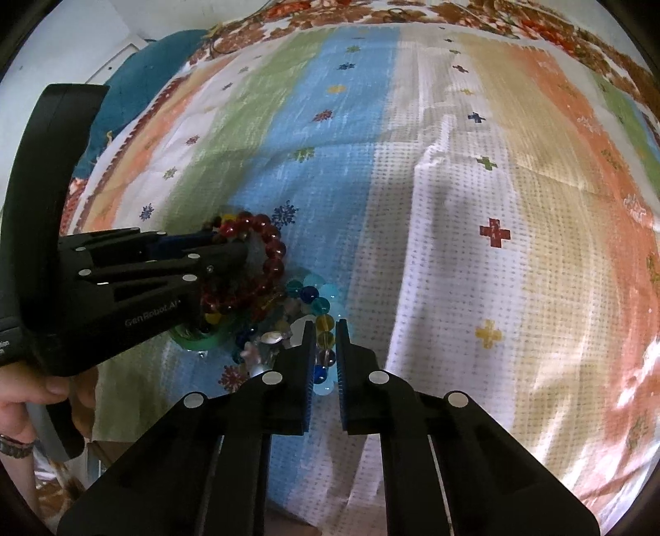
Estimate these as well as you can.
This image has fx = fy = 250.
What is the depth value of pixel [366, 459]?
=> 107 mm
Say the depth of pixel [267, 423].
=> 64 mm
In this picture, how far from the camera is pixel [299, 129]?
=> 209 mm
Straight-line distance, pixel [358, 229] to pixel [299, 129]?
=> 126 mm
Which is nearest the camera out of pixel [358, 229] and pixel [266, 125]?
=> Pixel [358, 229]
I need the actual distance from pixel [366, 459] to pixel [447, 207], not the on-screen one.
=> 153 mm
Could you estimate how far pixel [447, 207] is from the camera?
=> 144 mm
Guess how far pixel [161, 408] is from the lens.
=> 144 mm
